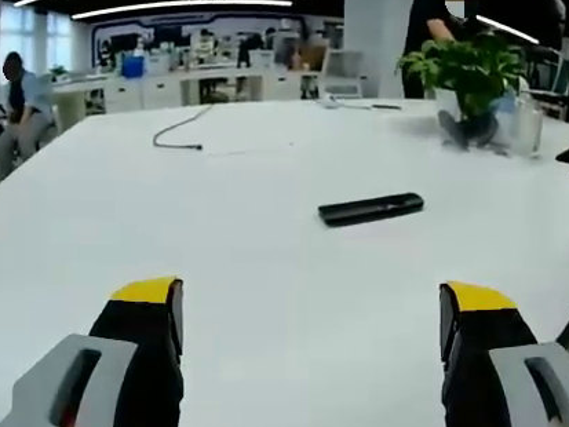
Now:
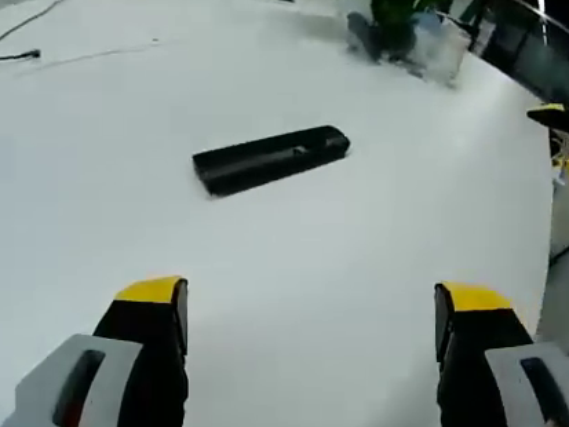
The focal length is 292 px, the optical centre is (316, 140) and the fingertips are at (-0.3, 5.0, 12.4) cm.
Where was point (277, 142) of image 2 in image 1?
[373, 201]
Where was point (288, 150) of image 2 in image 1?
[380, 206]
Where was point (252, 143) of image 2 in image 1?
[357, 202]
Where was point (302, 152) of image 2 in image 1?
[389, 207]
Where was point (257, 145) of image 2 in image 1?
[360, 203]
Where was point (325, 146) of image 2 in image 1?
[405, 204]
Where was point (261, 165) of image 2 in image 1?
[361, 214]
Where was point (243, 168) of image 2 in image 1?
[349, 215]
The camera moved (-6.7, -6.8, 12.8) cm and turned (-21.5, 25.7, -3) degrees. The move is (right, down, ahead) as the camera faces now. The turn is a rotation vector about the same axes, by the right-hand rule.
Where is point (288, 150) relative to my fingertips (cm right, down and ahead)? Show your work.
Same point in image 1: (380, 206)
Lens distortion: small
Corrected for the turn = (380, 206) rotated by (21.5, -25.7, 3) degrees = (245, 93)
Parallax in y = 93 − 150 = -57 px
Pixels from centre = 93 − 140 = -47 px
Depth = (focal length × move down − pixels from centre × move ahead) / parallax = (292 × (-6.8) − (-47) × 12.8) / (-57) = (-1985.6 − (-601.6)) / (-57) = -1384 / (-57) = 24.3 cm
Right of the camera = (x − centre x) × depth / focal length = (288 − 316) × 24.3 / 292 = -2.3 cm
Down from the camera = (y − centre y) × depth / focal length = (150 − 140) × 24.3 / 292 = 0.8 cm
From the fingertips = (right, down, depth) − fingertips = (-2.3, 0.8, 24.3) − (-0.3, 5.0, 12.4) = (-2.0, -4.2, 11.9) cm
Between the fingers? no
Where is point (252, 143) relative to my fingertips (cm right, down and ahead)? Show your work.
Same point in image 1: (357, 202)
Lens distortion: small
Corrected for the turn = (357, 202) rotated by (21.5, -25.7, 3) degrees = (221, 88)
Parallax in y = 88 − 143 = -55 px
Pixels from centre = 88 − 140 = -52 px
Depth = (focal length × move down − pixels from centre × move ahead) / parallax = (292 × (-6.8) − (-52) × 12.8) / (-55) = (-1985.6 − (-665.6)) / (-55) = -1320 / (-55) = 24.0 cm
Right of the camera = (x − centre x) × depth / focal length = (252 − 316) × 24.0 / 292 = -5.3 cm
Down from the camera = (y − centre y) × depth / focal length = (143 − 140) × 24.0 / 292 = 0.2 cm
From the fingertips = (right, down, depth) − fingertips = (-5.3, 0.2, 24.0) − (-0.3, 5.0, 12.4) = (-5.0, -4.8, 11.6) cm
Between the fingers? no
